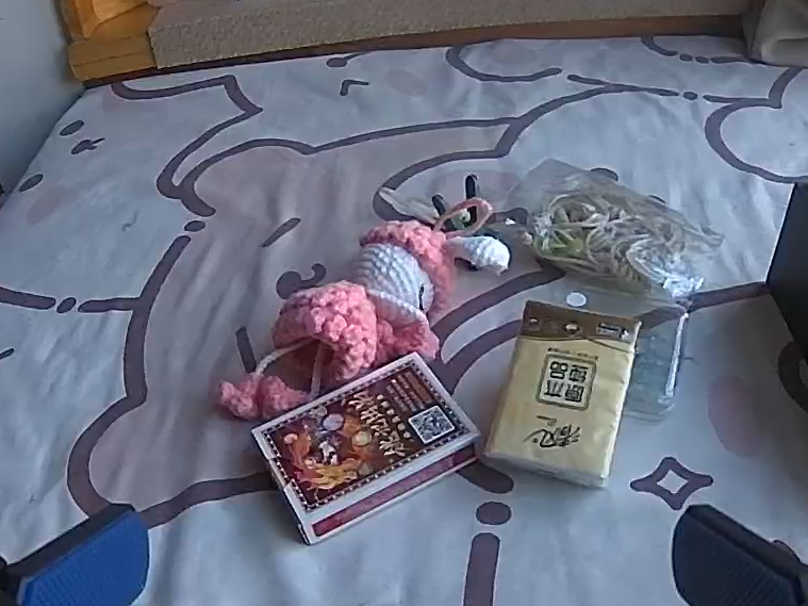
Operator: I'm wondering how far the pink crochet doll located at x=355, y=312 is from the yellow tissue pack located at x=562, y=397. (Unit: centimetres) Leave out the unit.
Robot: 10.1
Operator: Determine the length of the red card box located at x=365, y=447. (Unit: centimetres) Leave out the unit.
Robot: 8.8
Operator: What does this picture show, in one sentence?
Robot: It shows a crocheted toy, a decorated box, a yellow packet and some clear plastic packaging lying on a patterned sheet, with my blue gripper tips in the lower corners.
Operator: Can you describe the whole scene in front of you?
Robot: Several small items are grouped together on a pale sheet printed with dark cartoon-like outlines. There is a pink and white crocheted toy, a box with colourful artwork and a QR code, a yellow packet with dark Chinese characters, and a clear bag of tangled pale strands. Two blue gripper tips show at the bottom corners, and part of a dark object is visible at the right edge.
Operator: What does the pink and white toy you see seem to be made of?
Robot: Crocheted yarn
